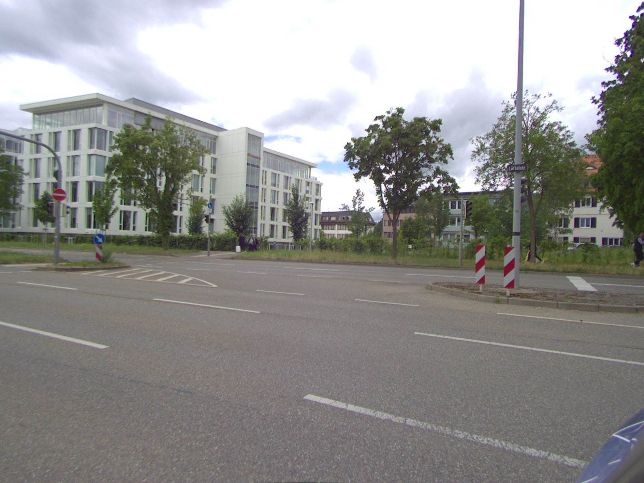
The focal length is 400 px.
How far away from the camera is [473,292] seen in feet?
34.4

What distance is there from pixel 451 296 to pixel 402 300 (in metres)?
1.67

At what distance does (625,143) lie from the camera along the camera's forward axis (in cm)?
1782

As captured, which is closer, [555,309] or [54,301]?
[54,301]

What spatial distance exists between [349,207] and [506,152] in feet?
64.9

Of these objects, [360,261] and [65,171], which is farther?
[65,171]

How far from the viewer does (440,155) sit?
22660mm

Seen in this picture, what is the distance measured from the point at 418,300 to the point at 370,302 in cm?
125

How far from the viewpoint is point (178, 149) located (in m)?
31.8

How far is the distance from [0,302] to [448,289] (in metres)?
10.8

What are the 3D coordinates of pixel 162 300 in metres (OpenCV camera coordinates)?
(-3.46, 1.23, 8.54)

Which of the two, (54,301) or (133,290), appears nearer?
(54,301)

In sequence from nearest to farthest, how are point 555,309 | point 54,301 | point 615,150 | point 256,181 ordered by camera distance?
point 54,301, point 555,309, point 615,150, point 256,181

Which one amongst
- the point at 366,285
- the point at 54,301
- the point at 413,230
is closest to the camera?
the point at 54,301

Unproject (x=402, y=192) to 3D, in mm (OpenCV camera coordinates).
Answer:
(4492, -2669, 22664)

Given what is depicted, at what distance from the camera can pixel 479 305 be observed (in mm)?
9117

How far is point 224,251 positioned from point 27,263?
1567cm

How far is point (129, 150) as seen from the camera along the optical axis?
29.7 metres

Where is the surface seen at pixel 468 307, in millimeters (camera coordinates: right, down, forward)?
(3149, 1361, 8753)

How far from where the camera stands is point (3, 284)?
10.7 meters

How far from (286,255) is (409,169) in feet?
29.2

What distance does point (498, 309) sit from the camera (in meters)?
8.60

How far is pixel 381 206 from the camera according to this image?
77.8ft
